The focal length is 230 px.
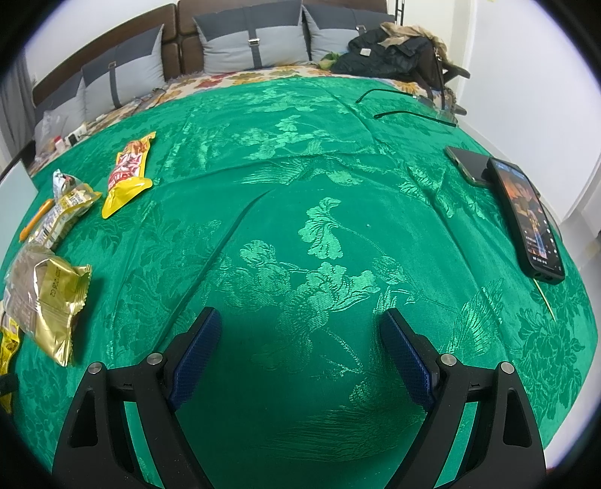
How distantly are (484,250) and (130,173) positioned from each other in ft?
1.109

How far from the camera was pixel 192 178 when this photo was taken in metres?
0.197

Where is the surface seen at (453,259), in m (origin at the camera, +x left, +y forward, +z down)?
(-0.111, 0.138, 0.008)

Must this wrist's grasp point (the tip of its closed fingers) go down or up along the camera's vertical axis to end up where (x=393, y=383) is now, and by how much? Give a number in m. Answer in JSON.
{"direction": "down", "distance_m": 0.031}

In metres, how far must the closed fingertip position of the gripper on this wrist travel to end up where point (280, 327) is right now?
0.017

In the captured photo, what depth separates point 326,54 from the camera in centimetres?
90.5

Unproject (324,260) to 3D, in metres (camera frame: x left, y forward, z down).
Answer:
(-0.017, 0.141, 0.007)

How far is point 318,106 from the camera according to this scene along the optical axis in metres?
0.304

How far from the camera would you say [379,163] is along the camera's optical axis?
0.206 metres

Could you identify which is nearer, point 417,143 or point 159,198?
point 159,198

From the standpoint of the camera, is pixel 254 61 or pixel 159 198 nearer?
pixel 159 198

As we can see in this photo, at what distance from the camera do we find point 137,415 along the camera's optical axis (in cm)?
7.9

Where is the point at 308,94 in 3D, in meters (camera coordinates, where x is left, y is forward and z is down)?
(-0.020, 0.348, -0.275)

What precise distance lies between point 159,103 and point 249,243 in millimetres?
933

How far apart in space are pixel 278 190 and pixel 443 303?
5.73 inches

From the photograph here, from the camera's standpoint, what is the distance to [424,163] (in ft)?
0.692

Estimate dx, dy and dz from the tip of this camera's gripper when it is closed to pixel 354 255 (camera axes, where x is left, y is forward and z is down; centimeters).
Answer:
(-3.5, 1.4, -3.2)

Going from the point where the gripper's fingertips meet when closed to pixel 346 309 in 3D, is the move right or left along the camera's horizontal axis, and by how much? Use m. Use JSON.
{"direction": "right", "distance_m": 0.026}

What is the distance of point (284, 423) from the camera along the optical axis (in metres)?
0.087

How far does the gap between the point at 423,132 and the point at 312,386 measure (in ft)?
1.082

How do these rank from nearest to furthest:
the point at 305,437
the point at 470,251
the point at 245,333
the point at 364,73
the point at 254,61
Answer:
1. the point at 305,437
2. the point at 245,333
3. the point at 470,251
4. the point at 364,73
5. the point at 254,61

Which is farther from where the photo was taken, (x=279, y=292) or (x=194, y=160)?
(x=194, y=160)

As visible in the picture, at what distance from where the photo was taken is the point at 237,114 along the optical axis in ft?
0.963

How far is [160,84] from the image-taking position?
0.839 meters

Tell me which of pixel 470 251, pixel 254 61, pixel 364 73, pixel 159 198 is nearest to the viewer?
pixel 470 251

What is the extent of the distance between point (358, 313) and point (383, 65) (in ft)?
3.877

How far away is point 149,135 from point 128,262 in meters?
0.212
